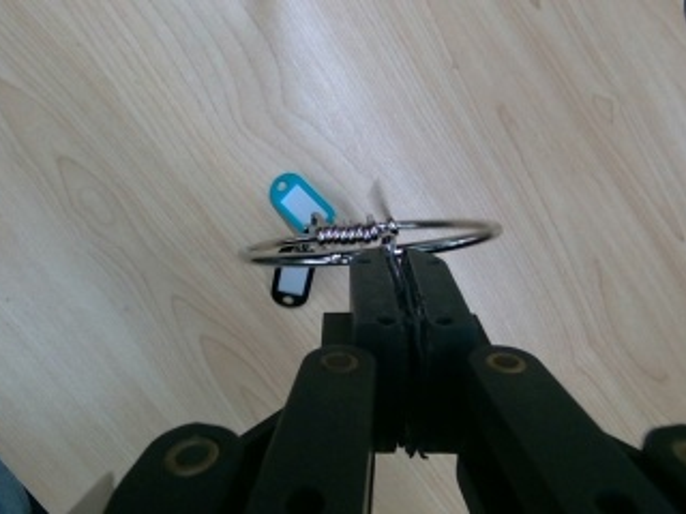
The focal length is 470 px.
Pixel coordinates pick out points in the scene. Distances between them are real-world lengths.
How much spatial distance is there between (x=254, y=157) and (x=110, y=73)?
88 mm

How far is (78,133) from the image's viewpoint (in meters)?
0.254

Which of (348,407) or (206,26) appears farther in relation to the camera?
(206,26)

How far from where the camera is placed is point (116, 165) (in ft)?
0.843

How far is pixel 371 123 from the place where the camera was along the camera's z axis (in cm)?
27.0

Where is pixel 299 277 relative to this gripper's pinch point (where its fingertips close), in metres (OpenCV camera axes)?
(-0.036, 0.005, 0.149)

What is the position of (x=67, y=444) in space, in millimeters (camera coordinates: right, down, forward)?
(-157, 107, 268)

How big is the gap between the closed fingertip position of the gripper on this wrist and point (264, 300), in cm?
17.1

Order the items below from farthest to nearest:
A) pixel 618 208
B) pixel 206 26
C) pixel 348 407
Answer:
pixel 618 208 → pixel 206 26 → pixel 348 407

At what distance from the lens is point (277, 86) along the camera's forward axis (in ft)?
0.859

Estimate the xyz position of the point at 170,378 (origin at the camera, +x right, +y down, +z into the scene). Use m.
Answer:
(-0.099, 0.070, 0.270)

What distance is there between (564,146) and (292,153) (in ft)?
0.547

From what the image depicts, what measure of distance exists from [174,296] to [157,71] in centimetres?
12.4

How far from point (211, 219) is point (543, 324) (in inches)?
8.45

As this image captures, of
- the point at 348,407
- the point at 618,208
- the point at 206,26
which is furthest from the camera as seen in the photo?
the point at 618,208

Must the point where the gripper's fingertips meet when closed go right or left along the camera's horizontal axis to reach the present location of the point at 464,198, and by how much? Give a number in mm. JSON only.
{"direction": "right", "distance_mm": 62}

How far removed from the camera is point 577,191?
28.8cm

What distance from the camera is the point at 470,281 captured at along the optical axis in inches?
11.28

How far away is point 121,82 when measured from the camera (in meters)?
0.254

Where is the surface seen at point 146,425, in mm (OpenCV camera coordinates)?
(-113, 98, 271)

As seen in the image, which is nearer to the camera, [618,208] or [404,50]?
[404,50]

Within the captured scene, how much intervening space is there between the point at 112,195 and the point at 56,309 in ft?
0.231

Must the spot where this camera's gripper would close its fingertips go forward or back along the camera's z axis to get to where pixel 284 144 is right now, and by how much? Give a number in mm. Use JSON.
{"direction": "forward", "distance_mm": 153}

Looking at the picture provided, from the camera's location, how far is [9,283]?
25.7 centimetres

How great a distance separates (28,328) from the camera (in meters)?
0.260

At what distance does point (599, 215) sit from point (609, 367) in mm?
101
